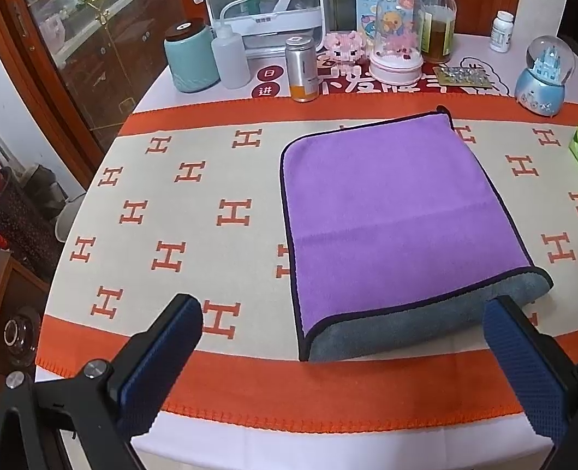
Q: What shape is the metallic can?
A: Cylindrical
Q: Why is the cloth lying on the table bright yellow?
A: The cloth lying on the table is purple with a dark edge, not yellow.
Q: Say the depth of the table @ (341, 456). Report lengths in millimetres.
A: The camera is 276 mm from the table @ (341, 456).
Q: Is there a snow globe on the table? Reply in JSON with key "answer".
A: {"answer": "yes"}
